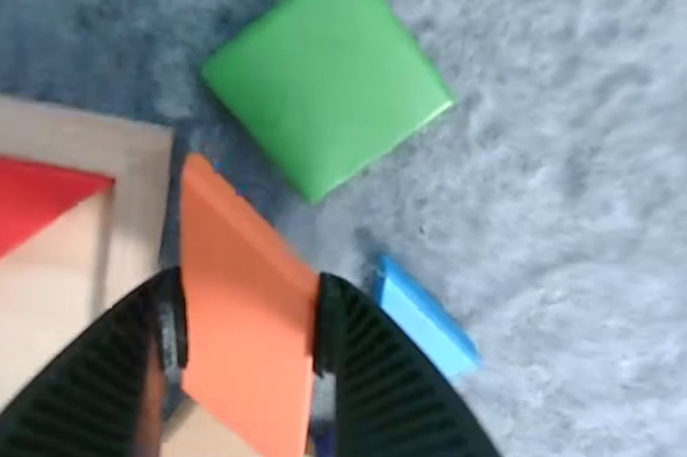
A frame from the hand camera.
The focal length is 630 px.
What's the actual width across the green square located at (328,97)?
3.5 centimeters
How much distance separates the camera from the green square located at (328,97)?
12.0 centimeters
